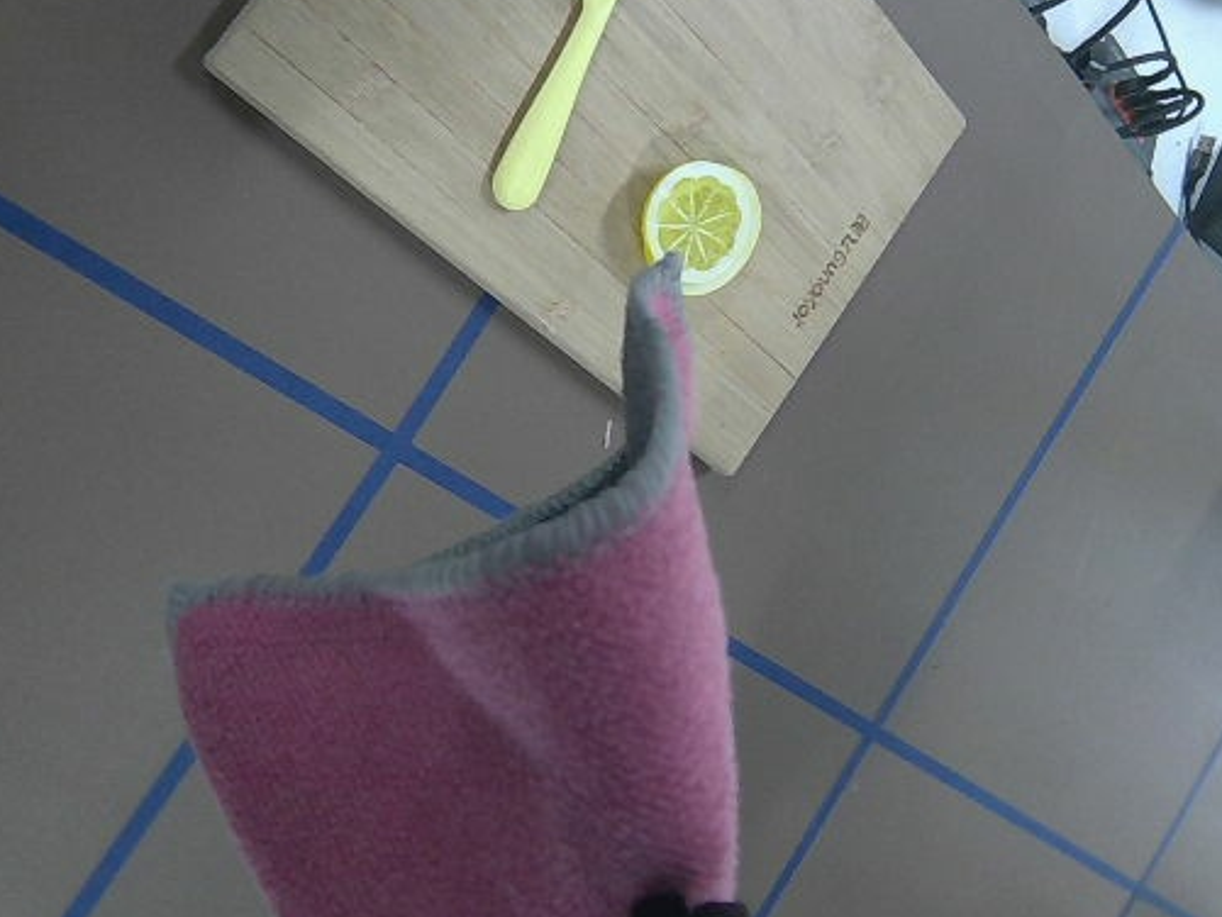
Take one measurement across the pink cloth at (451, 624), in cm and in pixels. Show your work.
Real size ~ 8.6 cm
Endpoints: (177, 660), (716, 590)
Size in pixels = sqrt((716 - 177)**2 + (660 - 590)**2) = 544 px
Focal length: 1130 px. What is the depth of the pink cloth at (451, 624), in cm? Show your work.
Depth = focal length * real size / size in pixels = 1130 * 8.6 / 544 = 17.9 cm
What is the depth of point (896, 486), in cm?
68.6
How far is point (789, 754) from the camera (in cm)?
68.9
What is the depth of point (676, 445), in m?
0.158
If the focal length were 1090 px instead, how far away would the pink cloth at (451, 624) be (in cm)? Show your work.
Depth = focal length * real size / size in pixels = 1090 * 8.6 / 544 = 17.2 cm
